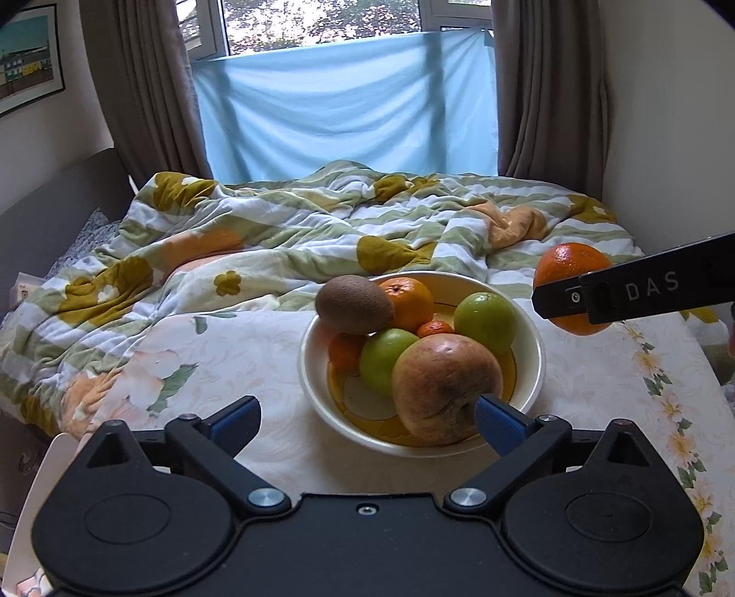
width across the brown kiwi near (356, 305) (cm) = 5.6
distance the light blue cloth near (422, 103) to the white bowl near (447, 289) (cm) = 121.3
